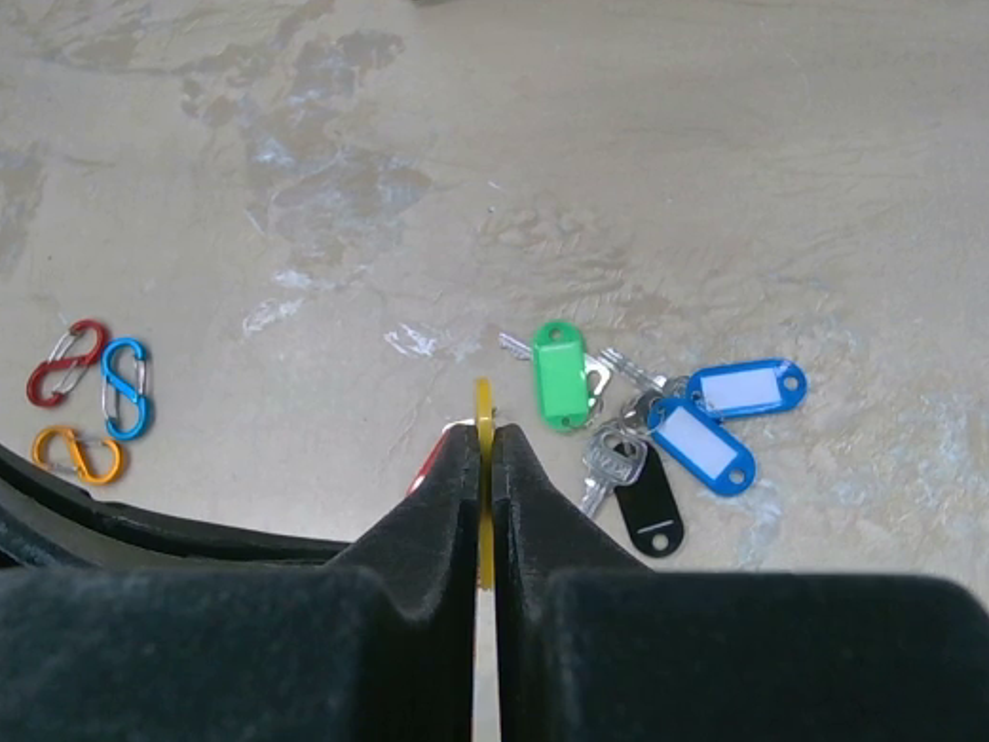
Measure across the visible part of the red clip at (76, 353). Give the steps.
Physical size ~ 5.2 cm
Opposite edges: (34, 404), (101, 324)
Size in pixels = sqrt((101 - 34)**2 + (404 - 324)**2) = 104 px
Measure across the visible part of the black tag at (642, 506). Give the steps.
Physical size ~ 2.1 cm
Opposite edges: (623, 513), (673, 496)
Size in pixels = sqrt((673 - 623)**2 + (513 - 496)**2) = 53 px
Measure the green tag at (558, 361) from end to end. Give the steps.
Physical size ~ 4.9 cm
Opposite edges: (554, 321), (567, 432)
Size in pixels = sqrt((567 - 554)**2 + (432 - 321)**2) = 112 px
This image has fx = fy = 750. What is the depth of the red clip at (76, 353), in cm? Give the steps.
Depth = focal length * physical size / size in pixels = 750 * 5.2 / 104 = 37.5 cm
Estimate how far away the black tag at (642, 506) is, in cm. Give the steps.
Depth = focal length * physical size / size in pixels = 750 * 2.1 / 53 = 29.7 cm
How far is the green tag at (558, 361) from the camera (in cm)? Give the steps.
Depth = focal length * physical size / size in pixels = 750 * 4.9 / 112 = 32.8 cm
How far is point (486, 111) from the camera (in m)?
0.36
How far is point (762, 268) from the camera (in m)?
0.32
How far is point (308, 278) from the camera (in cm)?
36.2
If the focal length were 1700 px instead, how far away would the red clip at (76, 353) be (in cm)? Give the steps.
Depth = focal length * physical size / size in pixels = 1700 * 5.2 / 104 = 85.0 cm
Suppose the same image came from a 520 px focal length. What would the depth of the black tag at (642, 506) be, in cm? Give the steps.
Depth = focal length * physical size / size in pixels = 520 * 2.1 / 53 = 20.6 cm
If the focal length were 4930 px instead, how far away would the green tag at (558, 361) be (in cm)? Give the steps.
Depth = focal length * physical size / size in pixels = 4930 * 4.9 / 112 = 215.7 cm
